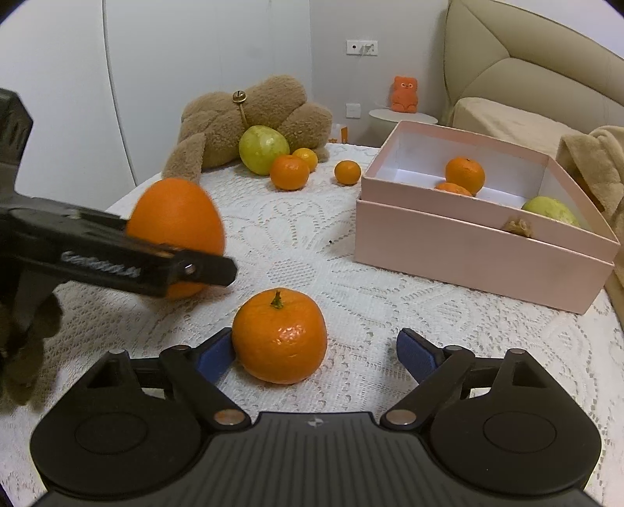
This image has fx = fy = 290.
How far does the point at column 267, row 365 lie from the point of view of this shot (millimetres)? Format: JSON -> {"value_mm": 122}
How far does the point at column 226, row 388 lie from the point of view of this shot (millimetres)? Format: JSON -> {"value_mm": 138}
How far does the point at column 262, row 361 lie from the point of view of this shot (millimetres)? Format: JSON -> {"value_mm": 122}
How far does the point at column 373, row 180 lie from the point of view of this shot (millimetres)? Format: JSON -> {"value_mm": 171}
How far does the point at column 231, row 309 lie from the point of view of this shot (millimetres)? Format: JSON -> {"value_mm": 181}
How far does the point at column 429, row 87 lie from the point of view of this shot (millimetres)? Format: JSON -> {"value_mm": 1256}
